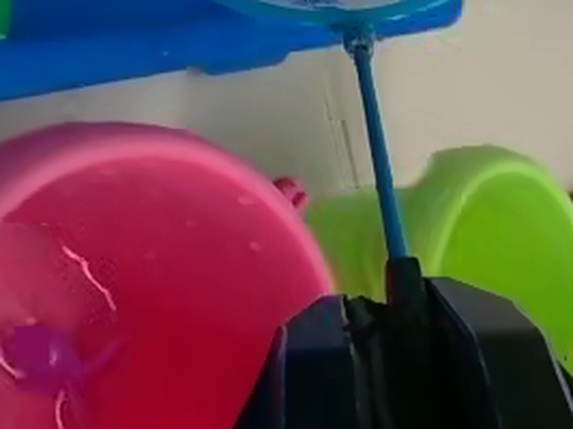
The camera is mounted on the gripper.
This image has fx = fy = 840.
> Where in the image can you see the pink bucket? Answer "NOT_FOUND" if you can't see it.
67,421
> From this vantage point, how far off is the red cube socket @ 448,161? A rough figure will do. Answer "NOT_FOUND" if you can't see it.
NOT_FOUND
